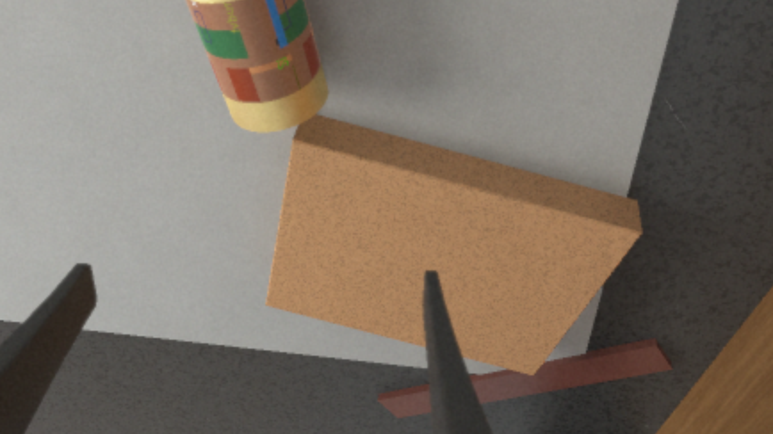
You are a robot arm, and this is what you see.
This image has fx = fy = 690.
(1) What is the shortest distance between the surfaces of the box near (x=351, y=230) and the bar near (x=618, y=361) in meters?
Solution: around 0.020 m
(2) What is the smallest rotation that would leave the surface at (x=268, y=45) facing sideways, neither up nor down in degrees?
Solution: around 58°
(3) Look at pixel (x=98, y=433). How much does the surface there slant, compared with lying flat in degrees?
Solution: around 0°
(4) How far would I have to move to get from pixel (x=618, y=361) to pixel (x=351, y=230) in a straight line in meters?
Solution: around 0.195 m
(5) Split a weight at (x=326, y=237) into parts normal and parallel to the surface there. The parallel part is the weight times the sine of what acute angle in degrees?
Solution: around 0°
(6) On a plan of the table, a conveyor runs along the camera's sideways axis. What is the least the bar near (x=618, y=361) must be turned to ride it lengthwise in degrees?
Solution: around 34°
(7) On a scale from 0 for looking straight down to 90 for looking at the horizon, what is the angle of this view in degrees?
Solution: around 48°
